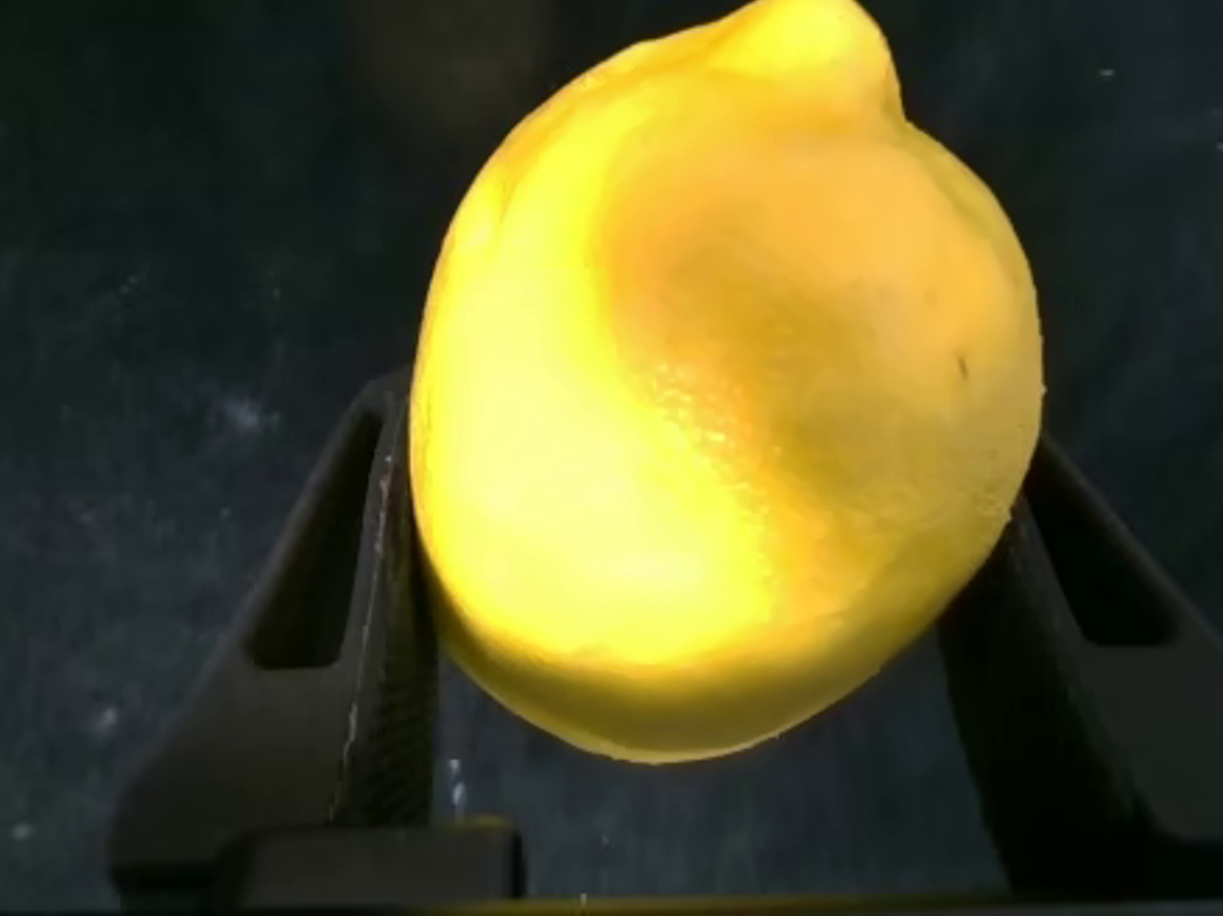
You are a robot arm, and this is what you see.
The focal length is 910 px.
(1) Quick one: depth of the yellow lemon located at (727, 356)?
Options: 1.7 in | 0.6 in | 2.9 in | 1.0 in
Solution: 2.9 in
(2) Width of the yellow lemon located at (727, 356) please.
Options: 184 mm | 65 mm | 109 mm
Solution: 65 mm
